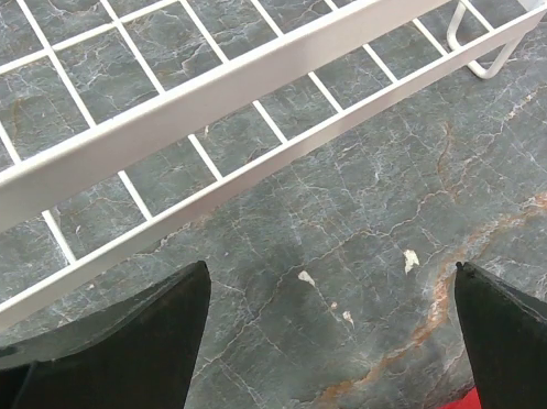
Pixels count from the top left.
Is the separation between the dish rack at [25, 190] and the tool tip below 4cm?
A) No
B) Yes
A
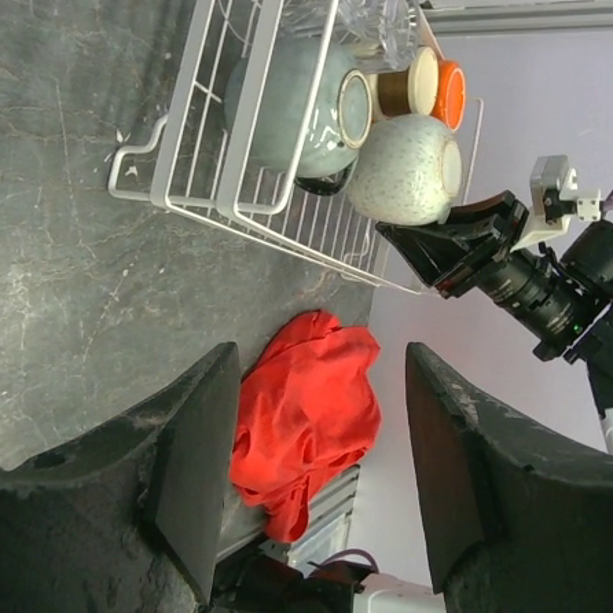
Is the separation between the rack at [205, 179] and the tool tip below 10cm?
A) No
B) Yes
A
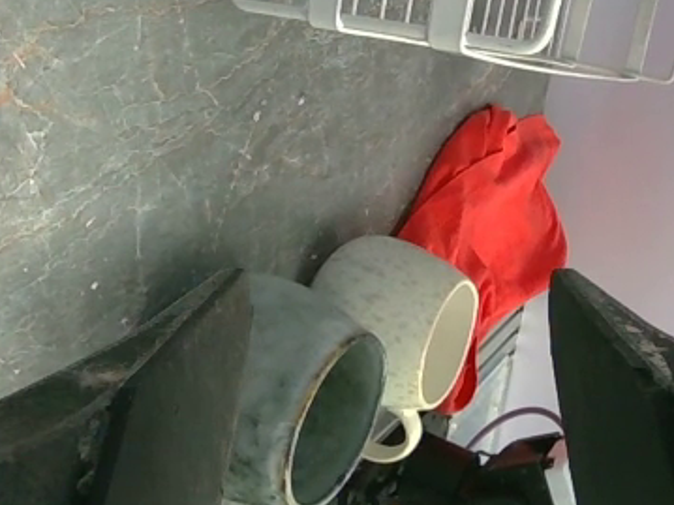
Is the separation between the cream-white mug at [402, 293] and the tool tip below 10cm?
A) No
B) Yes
A
